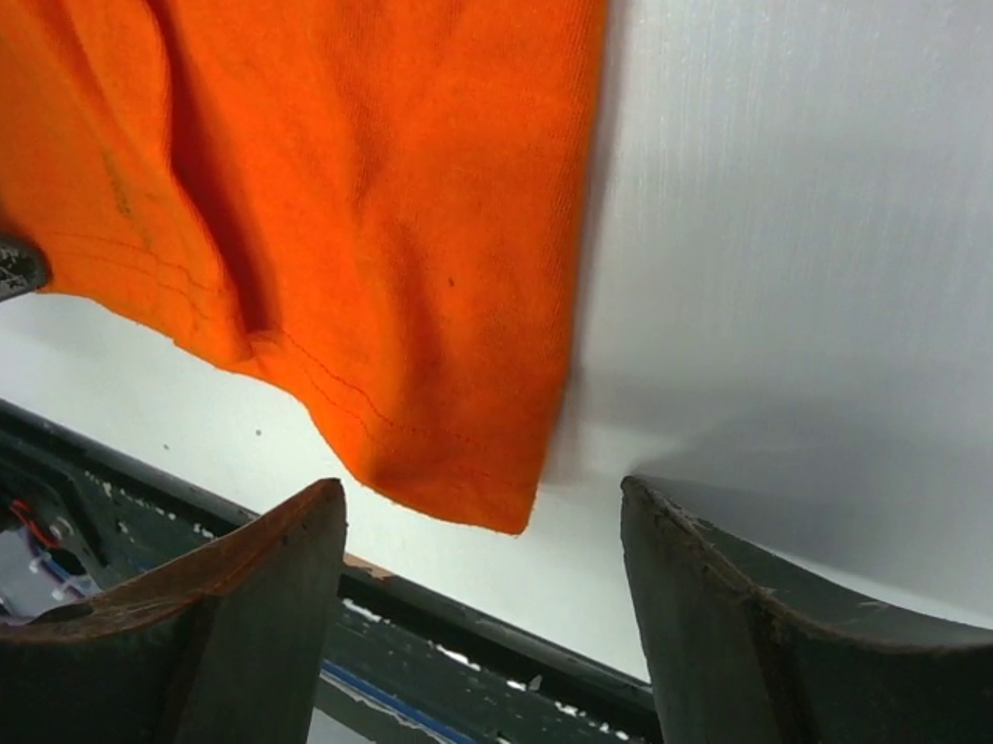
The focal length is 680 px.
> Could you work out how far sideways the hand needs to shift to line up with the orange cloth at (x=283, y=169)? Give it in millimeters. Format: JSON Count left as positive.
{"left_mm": 43}
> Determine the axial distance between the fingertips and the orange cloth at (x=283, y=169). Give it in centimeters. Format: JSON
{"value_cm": 5.1}
